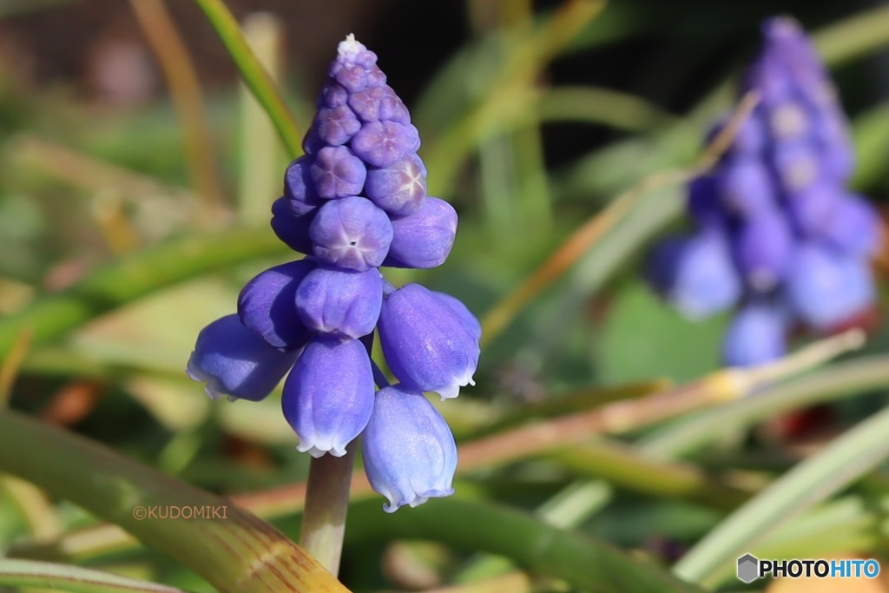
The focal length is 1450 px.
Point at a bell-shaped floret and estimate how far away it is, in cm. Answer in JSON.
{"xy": [408, 449], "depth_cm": 6.9}
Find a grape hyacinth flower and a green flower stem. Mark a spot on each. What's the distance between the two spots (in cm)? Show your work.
Grape hyacinth flower: at (352, 295), depth ~ 6.7 cm
Green flower stem: at (326, 507), depth ~ 7.3 cm
Difference across the image ~ 1.1 cm
Depth difference = 7.3 - 6.7 = 0.6 cm
Straight-line distance = sqrt(difference across the image**2 + depth difference**2) = sqrt(1.1**2 + 0.6**2) = 1.3 cm
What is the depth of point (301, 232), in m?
0.07
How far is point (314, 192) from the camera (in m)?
0.07
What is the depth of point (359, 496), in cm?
9.7
